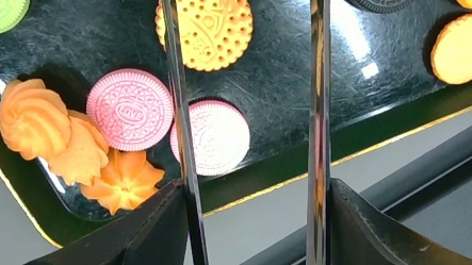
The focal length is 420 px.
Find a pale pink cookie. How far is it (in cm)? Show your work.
Position in the image: (224, 141)
Edges: (216, 100), (225, 172)
Apparent size = √((225 - 216)² + (172 - 100)²) = 73 px
Real size ≈ 4.3 cm
Distance from the camera = focal length · real size / apparent size = 420 · 4.3 / 73 = 24.7 cm
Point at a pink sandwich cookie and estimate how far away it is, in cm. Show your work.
Position in the image: (129, 109)
Edges: (108, 74), (157, 143)
Apparent size = √((157 - 108)² + (143 - 74)²) = 85 px
Real size ≈ 4.5 cm
Distance from the camera = focal length · real size / apparent size = 420 · 4.5 / 85 = 22.2 cm
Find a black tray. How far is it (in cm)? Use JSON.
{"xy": [88, 7], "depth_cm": 20.6}
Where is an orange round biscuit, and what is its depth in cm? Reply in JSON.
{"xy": [211, 21], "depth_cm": 20.8}
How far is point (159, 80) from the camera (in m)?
0.22
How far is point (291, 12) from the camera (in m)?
0.23
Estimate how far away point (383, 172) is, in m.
0.28
